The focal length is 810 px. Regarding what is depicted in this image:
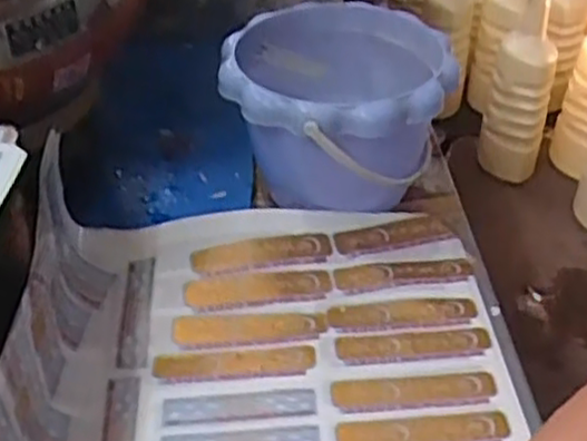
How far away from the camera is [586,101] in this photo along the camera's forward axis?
1016 millimetres

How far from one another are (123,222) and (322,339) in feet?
0.591

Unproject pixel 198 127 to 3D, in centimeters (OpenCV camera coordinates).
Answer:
(-7.7, -7.6, 66.7)

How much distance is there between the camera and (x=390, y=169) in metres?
0.512

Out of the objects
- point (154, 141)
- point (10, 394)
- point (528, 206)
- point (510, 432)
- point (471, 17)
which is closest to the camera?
point (10, 394)

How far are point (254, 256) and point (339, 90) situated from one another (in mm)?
146

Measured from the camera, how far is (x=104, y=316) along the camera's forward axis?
0.503 metres

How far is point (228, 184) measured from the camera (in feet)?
1.975

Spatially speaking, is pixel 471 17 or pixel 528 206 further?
pixel 471 17

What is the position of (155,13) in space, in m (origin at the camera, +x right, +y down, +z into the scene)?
(-0.128, -0.192, 0.763)

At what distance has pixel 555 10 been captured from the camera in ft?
3.575

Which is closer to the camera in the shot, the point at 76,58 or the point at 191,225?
the point at 76,58

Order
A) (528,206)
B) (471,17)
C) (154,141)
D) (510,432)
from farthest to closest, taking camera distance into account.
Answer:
(471,17) > (528,206) > (154,141) > (510,432)

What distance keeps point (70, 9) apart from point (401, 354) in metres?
0.269

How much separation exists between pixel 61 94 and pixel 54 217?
0.073 m

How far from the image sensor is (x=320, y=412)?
1.472 feet

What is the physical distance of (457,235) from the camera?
55.9 centimetres

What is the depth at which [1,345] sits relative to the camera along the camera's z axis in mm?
373

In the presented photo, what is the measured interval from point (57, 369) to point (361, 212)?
0.728 feet

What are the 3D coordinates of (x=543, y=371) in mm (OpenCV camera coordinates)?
(251, 152, 808)

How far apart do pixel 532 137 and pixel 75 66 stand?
70.4 cm

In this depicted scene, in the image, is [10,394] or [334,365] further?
[334,365]

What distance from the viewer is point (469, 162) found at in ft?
3.934
